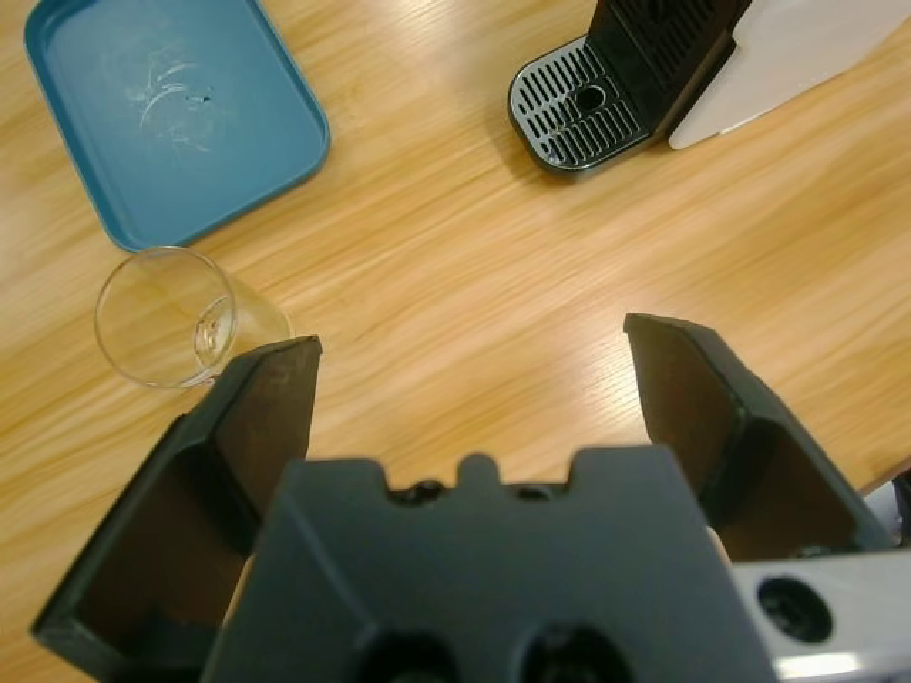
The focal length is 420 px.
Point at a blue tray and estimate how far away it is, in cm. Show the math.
Location: (158, 108)
Edges: (65, 145), (280, 43)
Size in the image = √((280 − 65)² + (145 − 43)²) = 238 px
Physical size ≈ 17.1 cm
Distance from the camera = focal length × physical size / size in the image = 420 × 17.1 / 238 = 30.2 cm
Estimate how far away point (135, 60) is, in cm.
30.5
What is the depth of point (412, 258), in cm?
29.7
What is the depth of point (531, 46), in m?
0.310
